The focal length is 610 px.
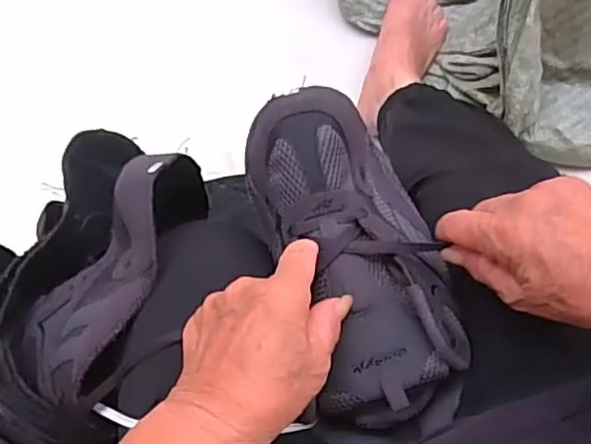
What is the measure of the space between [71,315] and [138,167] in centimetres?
11.8

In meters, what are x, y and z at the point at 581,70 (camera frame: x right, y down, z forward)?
(0.347, -0.183, 0.728)

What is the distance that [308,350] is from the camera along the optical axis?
1.009 ft

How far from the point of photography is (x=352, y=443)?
38.9 cm

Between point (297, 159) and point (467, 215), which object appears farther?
point (297, 159)

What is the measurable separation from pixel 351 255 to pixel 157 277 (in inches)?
4.95

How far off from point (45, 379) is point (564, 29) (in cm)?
64.9

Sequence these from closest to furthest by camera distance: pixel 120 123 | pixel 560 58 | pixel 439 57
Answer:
1. pixel 560 58
2. pixel 439 57
3. pixel 120 123

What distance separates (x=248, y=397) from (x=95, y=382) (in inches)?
6.47

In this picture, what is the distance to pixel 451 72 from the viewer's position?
0.78 meters

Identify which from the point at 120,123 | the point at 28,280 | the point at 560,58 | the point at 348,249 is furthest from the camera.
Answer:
the point at 120,123

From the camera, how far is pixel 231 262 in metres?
0.42

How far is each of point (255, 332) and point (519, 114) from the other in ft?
1.59

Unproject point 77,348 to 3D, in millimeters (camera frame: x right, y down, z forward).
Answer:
(-142, 84, 414)

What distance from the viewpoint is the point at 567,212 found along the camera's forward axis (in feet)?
1.01

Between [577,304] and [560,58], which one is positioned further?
[560,58]

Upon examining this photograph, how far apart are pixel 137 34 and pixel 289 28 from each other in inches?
7.94

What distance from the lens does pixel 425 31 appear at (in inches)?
30.49

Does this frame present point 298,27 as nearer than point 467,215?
No

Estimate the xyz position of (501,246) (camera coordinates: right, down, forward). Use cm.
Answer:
(10.8, 1.3, 31.1)

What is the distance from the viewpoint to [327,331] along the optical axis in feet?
1.09

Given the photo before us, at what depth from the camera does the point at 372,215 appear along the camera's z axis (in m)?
0.40

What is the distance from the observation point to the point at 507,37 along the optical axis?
2.168ft
